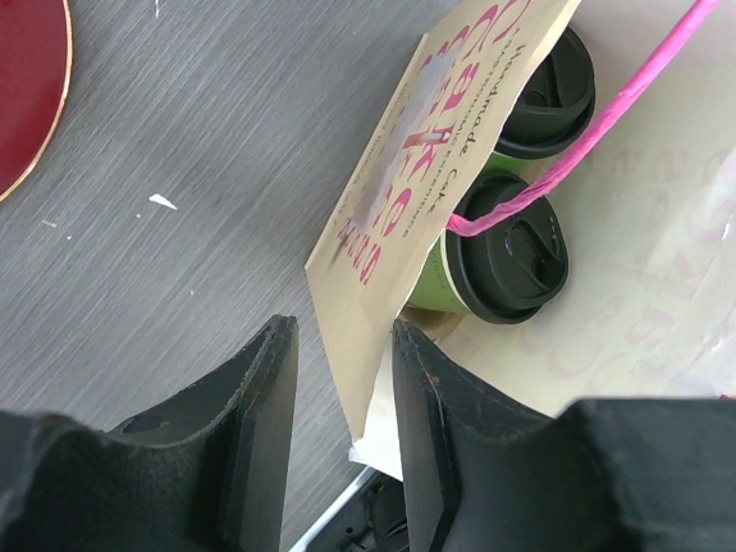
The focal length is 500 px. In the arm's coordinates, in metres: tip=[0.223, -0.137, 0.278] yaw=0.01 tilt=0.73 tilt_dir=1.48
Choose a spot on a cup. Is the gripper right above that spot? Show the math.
Cup: pixel (553, 108)
Where the gripper would land: (316, 236)
Error right in the image ≈ 0.116 m
Error up in the image ≈ 0.080 m
Image right, in the arm's axes = (cos(yaw), sin(yaw)) = (cos(0.01), sin(0.01)) = (1.000, 0.010)
Image up, in the arm's axes = (-sin(yaw), cos(yaw)) = (-0.010, 1.000)
Move = error right · image right + error up · image up = 0.116 · (1.000, 0.010) + 0.080 · (-0.010, 1.000) = (0.115, 0.081) m
Goal = tip + move = (0.223, -0.137) + (0.115, 0.081) = (0.338, -0.056) m
Distance to move = √(0.115² + 0.081²) = 0.141 m
Lined up (within 0.02 m)? 0.141 ≥ 0.02, so no
